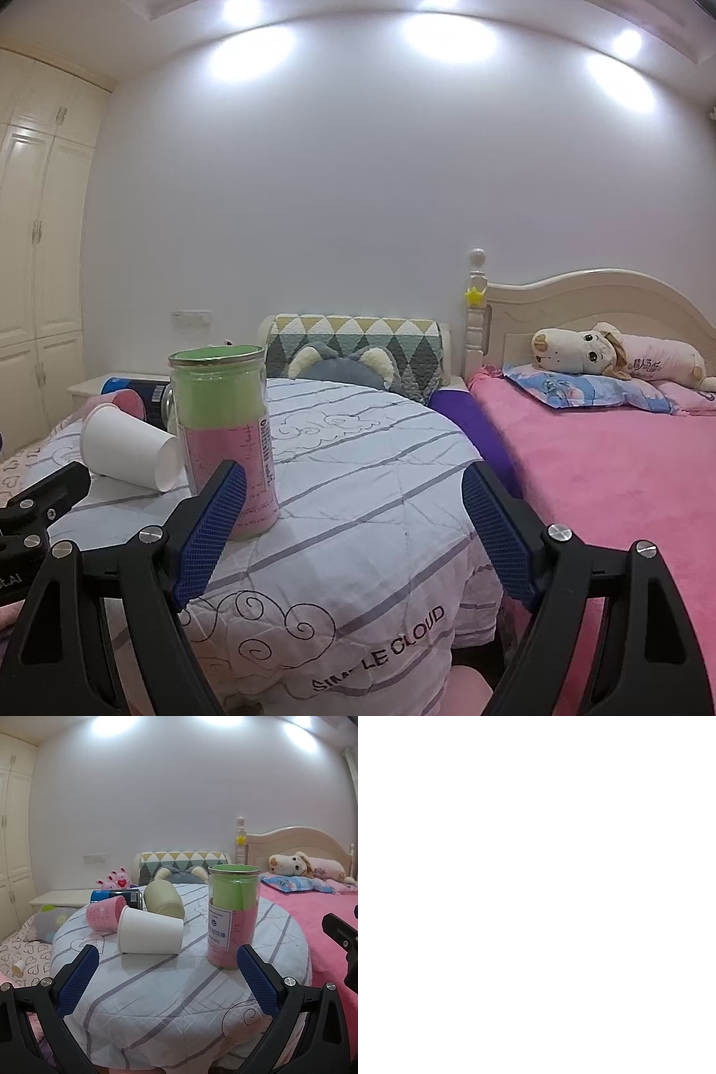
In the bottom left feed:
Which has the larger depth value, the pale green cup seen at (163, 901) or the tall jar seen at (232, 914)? The pale green cup.
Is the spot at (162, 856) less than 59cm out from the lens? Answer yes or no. No.
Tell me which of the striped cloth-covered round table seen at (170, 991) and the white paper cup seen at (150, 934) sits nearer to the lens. The striped cloth-covered round table.
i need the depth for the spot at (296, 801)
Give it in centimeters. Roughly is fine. 115cm.
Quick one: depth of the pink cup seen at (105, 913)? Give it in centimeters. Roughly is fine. 28cm.
